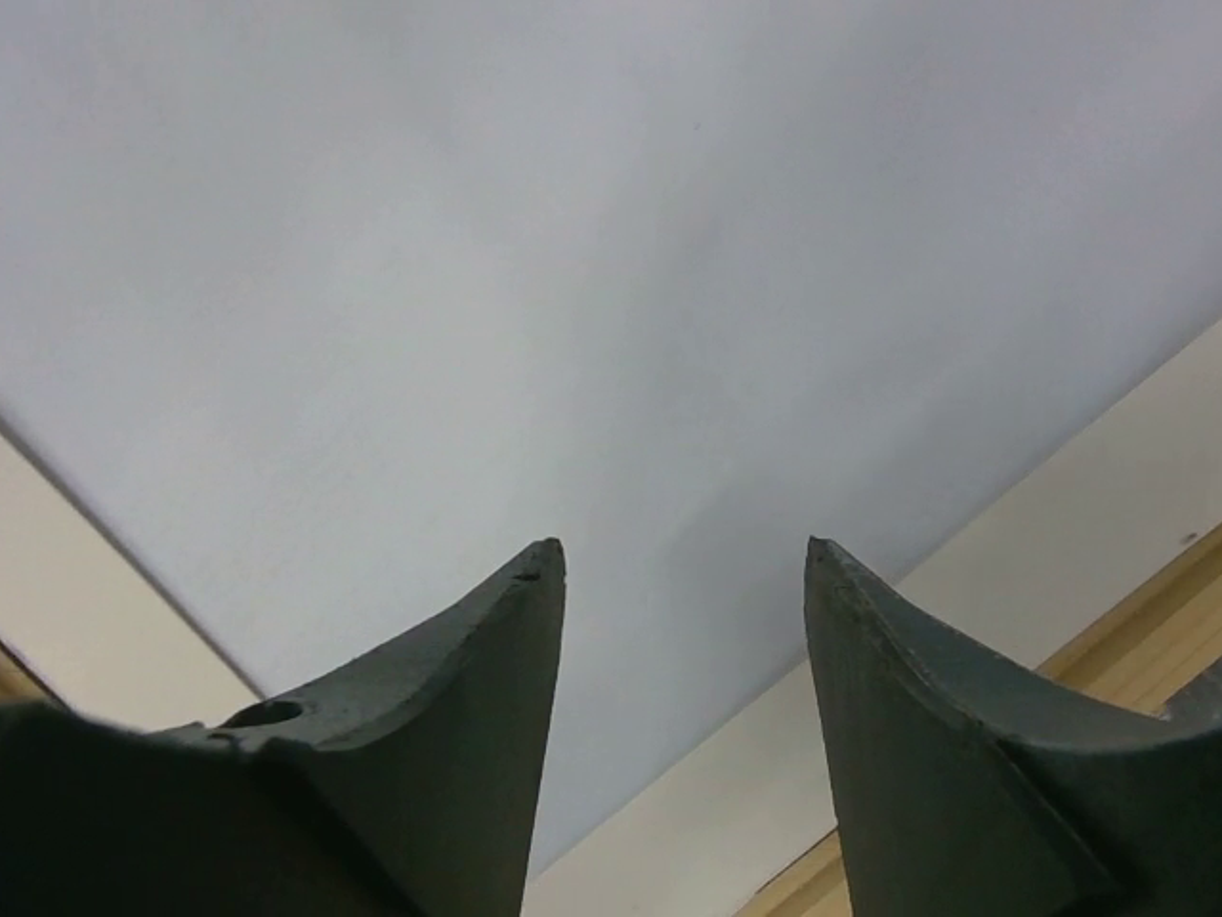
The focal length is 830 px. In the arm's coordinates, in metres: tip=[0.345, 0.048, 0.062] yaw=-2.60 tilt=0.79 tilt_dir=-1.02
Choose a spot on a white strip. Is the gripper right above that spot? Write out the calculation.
White strip: at (21, 558)
Where the gripper would land: (687, 511)
Error right in the picture ≈ -0.170 m
Error up in the picture ≈ -0.012 m
Picture right, in the arm's axes = (cos(yaw), sin(yaw)) = (cos(-2.60), sin(-2.60)) = (-0.857, -0.516)
Picture up, in the arm's axes = (-sin(yaw), cos(yaw)) = (0.516, -0.857)
Move = error right × picture right + error up × picture up = -0.170 × (-0.857, -0.516) + (-0.012) × (0.516, -0.857) = (0.139, 0.098) m
Goal = tip + move = (0.345, 0.048) + (0.139, 0.098) = (0.484, 0.146) m
Distance to move = √(0.139² + 0.098²) = 0.170 m
Lined up (within 0.02 m)? 0.170 ≥ 0.02, so no
